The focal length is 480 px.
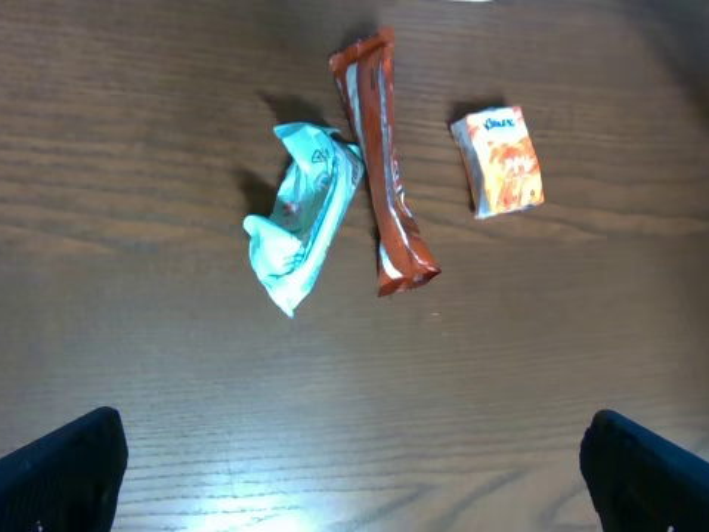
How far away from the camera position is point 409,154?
0.356 meters

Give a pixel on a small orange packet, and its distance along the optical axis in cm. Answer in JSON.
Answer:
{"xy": [499, 160], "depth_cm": 33.7}

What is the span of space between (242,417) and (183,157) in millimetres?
176

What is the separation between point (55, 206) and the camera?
291 millimetres

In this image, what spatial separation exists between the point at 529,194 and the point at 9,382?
360 millimetres

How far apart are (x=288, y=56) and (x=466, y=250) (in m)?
0.190

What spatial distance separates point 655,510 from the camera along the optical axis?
0.248 feet

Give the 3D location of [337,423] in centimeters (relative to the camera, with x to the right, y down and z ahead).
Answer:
(-1.2, 11.1, 33.6)

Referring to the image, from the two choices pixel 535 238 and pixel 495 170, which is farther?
pixel 535 238

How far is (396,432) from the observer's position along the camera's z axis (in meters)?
0.348

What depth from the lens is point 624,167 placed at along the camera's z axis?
40.9 cm

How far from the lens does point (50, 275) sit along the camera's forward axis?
0.950 ft

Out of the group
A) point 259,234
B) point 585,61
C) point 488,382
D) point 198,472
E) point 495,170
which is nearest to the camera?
point 259,234

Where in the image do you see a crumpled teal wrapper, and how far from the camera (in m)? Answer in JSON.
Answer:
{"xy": [303, 219], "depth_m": 0.294}

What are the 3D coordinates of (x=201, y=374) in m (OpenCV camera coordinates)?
(-0.100, 0.071, 0.312)

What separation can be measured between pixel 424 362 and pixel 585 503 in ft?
0.620

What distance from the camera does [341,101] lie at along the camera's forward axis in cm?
34.2

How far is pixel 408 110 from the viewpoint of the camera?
0.356m

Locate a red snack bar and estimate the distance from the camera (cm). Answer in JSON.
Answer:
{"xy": [383, 163], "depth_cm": 32.1}

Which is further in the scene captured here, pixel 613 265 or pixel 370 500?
pixel 613 265
